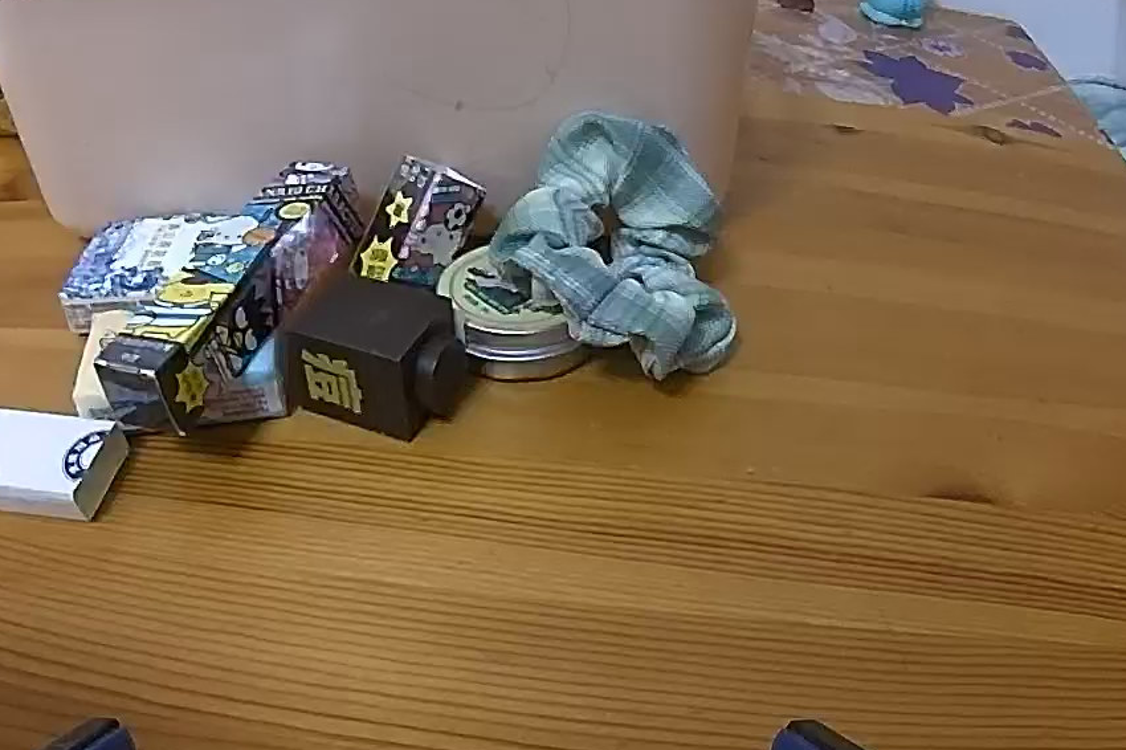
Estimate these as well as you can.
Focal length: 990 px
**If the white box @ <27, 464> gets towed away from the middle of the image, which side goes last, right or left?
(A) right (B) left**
A

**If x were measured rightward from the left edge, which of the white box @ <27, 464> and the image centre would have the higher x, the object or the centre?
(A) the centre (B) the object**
A

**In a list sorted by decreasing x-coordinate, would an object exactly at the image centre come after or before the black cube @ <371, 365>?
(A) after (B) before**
B

